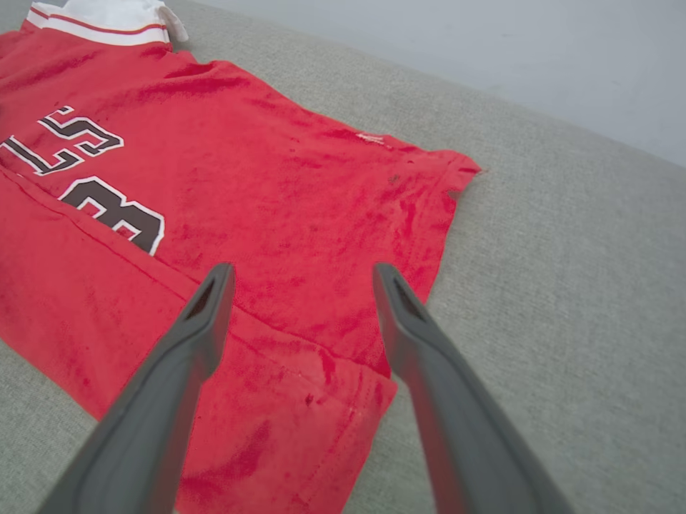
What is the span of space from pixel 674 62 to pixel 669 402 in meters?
0.40

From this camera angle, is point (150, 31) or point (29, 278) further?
point (150, 31)

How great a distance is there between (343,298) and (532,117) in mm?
251

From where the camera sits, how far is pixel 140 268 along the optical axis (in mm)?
177

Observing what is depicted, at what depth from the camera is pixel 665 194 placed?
286 millimetres

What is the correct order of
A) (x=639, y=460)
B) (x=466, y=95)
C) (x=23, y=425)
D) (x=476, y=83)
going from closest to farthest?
(x=23, y=425), (x=639, y=460), (x=466, y=95), (x=476, y=83)

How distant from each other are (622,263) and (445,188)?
0.12 m

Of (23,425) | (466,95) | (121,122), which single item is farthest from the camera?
(466,95)

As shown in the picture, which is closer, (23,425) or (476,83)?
(23,425)

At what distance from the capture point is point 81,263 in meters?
0.17

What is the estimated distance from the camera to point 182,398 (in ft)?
0.22

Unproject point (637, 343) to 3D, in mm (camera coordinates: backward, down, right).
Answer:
(-209, 48, 163)

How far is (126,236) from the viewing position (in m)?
0.19

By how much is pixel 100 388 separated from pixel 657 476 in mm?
269

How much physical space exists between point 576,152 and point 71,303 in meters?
0.37

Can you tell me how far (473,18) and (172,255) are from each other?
466mm

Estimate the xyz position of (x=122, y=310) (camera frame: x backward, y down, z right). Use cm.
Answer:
(-16.5, 2.7, -11.3)

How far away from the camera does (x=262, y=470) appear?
0.476 feet

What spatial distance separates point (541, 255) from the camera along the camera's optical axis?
0.23m

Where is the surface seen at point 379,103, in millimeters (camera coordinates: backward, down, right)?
(-289, -127, 29)

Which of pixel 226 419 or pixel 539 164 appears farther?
pixel 539 164

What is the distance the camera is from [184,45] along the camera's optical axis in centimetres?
30.1

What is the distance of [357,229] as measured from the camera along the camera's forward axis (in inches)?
8.26
